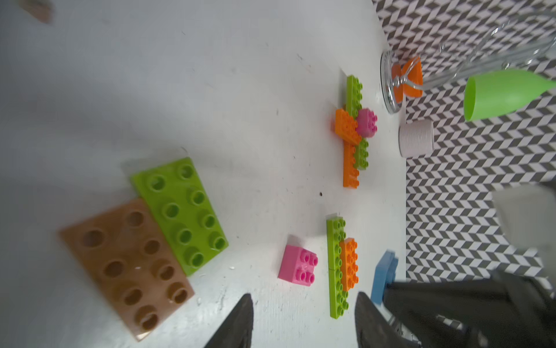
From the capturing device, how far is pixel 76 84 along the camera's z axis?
0.306ft

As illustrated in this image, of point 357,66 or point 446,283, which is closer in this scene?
point 446,283

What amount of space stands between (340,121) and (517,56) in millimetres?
688

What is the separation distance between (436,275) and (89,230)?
34.10 inches

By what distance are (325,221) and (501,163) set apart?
2.160 ft

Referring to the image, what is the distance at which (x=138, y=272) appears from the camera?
0.100m

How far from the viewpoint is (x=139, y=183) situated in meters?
0.103

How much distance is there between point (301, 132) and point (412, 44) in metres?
0.569

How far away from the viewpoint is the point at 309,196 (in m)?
0.242

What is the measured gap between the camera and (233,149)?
6.26 inches

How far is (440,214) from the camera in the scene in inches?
26.24

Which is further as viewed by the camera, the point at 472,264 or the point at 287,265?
the point at 472,264

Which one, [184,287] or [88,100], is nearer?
[88,100]

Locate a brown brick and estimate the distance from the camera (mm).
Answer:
(126, 264), 96 mm

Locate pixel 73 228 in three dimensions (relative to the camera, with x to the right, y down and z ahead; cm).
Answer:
(-9.6, 1.8, 8.5)

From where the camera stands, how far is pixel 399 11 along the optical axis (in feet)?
1.557

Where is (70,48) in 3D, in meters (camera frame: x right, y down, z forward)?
(-0.105, -0.060, 0.092)

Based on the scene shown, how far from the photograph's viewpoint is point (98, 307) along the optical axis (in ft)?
0.321

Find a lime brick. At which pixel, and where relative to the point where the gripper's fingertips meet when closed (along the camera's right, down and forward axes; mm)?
[181, 211], offset (-67, -35, 22)
